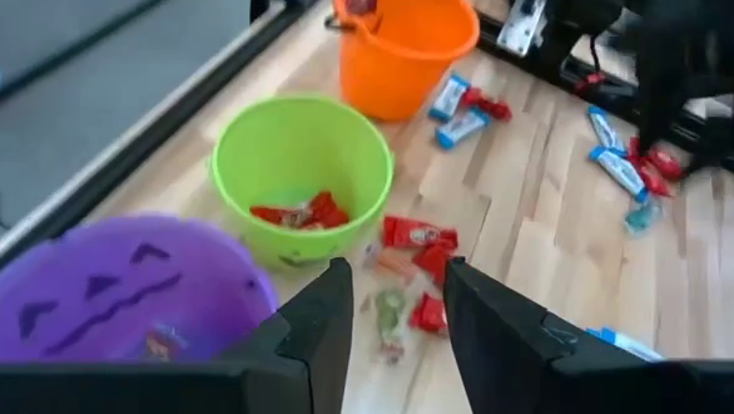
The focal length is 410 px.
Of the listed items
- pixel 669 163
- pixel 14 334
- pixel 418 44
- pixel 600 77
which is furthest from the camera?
pixel 600 77

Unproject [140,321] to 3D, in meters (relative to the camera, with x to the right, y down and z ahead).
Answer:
(-0.189, 0.096, 0.334)

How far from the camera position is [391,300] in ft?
1.340

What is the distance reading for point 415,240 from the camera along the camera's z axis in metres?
0.435

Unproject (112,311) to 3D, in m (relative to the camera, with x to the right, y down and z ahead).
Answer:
(-0.203, 0.083, 0.318)

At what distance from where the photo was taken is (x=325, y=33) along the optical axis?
598 millimetres

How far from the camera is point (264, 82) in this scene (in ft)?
1.724

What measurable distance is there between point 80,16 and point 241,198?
5.934 feet

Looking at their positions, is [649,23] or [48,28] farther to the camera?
[48,28]

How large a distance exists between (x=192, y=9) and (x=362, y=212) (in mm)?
1841

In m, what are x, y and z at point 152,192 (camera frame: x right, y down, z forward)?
(-0.221, -0.015, 0.413)

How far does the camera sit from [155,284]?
1.045 ft

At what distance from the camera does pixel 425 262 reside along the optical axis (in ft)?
1.412

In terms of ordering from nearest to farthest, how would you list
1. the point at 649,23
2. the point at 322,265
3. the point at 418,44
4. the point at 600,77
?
the point at 649,23, the point at 322,265, the point at 418,44, the point at 600,77

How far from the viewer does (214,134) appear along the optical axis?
18.33 inches

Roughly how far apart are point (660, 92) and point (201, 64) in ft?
5.445

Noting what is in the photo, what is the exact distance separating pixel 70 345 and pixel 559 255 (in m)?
0.488

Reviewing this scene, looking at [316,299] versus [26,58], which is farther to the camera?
[26,58]

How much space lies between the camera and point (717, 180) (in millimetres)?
626

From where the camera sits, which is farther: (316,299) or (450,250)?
(450,250)

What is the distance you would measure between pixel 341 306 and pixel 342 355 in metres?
0.012

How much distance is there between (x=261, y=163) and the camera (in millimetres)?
402

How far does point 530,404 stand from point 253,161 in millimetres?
361
